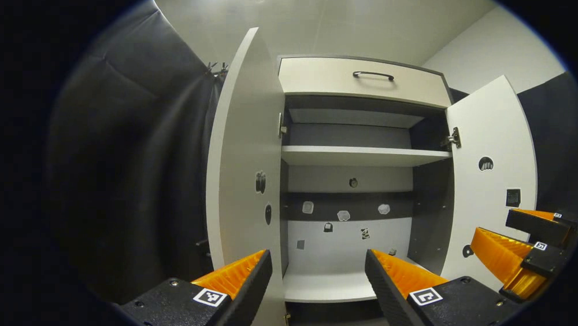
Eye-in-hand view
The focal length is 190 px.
How much farther off is the point at (388, 132) than the point at (329, 65)? Give it in m. Leave out the unit.
=> 0.221
How much farther off is the point at (459, 235) than the point at (225, 133)? Give it in m. Leave out the unit.
=> 0.120
How much farther off is the point at (297, 239) than the point at (252, 90)? Give it in m. Leave out the unit.
=> 0.446
